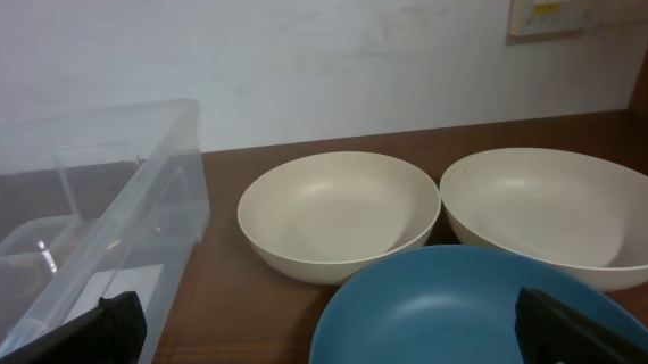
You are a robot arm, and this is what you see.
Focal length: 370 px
The camera is separated from the spot at pixel (615, 171) by 38 centimeters.
The camera is separated from the spot at pixel (231, 345) by 29 centimeters.
The camera is separated from the spot at pixel (144, 174) by 27 centimeters.
The camera is separated from the spot at pixel (316, 281) by 32 centimeters.
The camera is separated from the spot at pixel (42, 173) by 43 centimeters.
The camera is separated from the spot at pixel (323, 76) by 57 centimeters.
